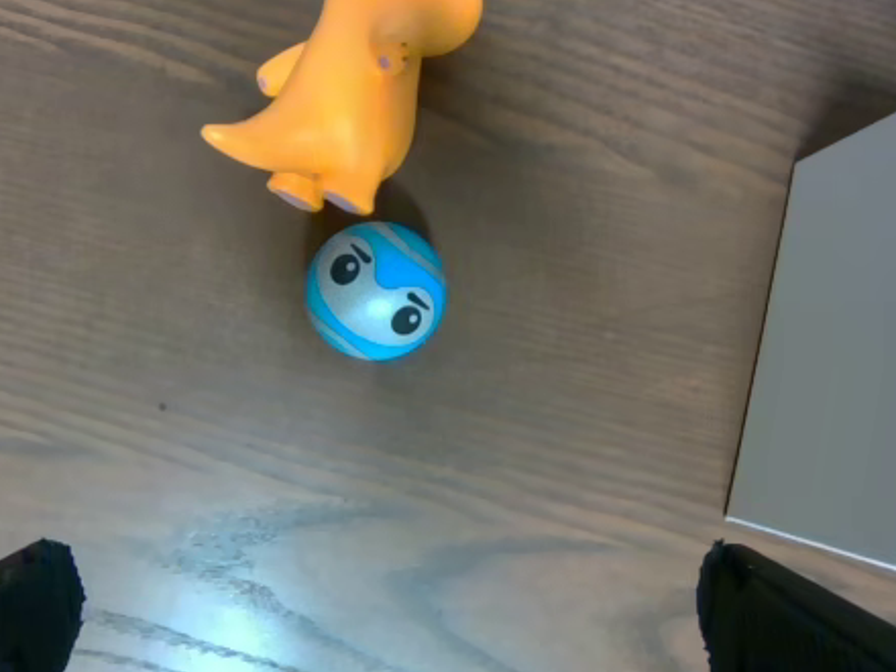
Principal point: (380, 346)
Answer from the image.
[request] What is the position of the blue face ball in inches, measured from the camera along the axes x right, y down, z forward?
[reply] (-0.1, -0.8, 10.0)
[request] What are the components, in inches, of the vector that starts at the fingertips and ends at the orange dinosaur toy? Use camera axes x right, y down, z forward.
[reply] (-0.8, -4.5, 6.5)
